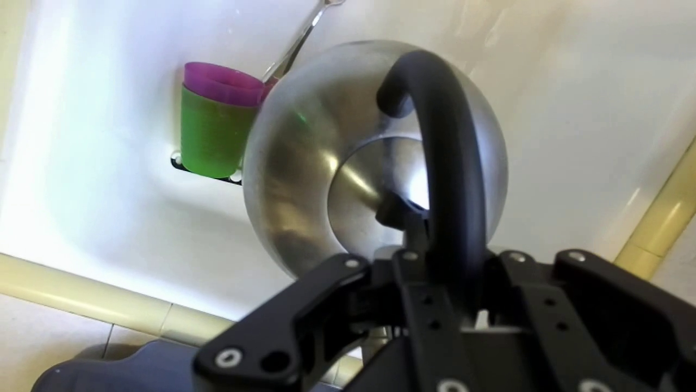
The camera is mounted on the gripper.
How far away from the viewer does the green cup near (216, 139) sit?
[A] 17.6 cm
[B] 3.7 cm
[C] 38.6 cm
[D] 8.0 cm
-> C
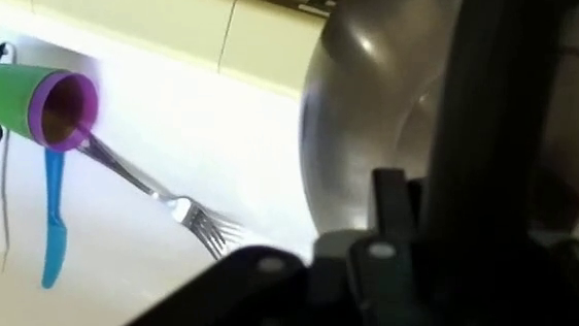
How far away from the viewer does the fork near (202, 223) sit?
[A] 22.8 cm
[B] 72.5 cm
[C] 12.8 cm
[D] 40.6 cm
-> B
